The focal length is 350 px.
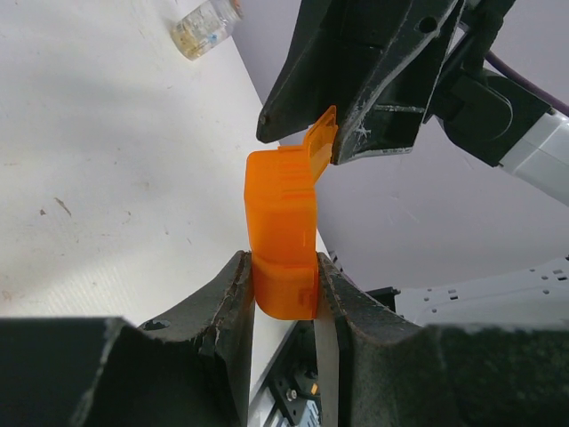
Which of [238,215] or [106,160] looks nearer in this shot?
[106,160]

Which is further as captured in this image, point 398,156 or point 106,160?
point 398,156

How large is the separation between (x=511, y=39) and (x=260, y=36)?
44.0cm

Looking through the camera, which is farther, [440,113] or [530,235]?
[530,235]

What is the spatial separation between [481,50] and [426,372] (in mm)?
274

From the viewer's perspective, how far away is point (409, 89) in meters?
0.187

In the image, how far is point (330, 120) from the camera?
0.155 metres

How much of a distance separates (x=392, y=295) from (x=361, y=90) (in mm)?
334

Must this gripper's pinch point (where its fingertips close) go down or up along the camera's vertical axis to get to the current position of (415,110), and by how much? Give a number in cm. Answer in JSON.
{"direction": "up", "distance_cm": 7.6}

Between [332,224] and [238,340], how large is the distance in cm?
67.1

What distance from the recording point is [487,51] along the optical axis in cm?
24.2

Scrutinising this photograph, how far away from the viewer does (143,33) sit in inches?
16.40

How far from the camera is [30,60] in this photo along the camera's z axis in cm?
27.0

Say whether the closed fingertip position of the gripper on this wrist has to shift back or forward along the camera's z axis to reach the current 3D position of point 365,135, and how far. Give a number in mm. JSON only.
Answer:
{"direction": "forward", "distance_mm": 20}

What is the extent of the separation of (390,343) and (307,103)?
0.162 meters

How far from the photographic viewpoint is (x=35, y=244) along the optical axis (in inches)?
8.89

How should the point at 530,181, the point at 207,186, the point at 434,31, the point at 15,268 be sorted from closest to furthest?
1. the point at 434,31
2. the point at 15,268
3. the point at 530,181
4. the point at 207,186

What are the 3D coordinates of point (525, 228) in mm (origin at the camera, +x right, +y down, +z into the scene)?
(442, 20, 632)

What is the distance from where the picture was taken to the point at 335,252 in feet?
2.499

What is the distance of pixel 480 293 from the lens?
0.380 metres

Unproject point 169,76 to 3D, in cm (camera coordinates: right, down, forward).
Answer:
(-14.4, -17.4, 43.1)

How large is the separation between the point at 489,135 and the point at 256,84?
54.5 cm

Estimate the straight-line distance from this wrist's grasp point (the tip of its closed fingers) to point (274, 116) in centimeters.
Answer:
6.5

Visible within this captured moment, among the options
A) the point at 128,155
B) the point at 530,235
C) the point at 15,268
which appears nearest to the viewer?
the point at 15,268

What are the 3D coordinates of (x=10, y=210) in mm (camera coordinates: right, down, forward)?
(-175, -4, 219)

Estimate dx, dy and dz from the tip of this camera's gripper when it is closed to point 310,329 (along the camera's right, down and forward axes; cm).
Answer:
(3.5, 13.7, 33.0)

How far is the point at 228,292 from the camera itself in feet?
0.314
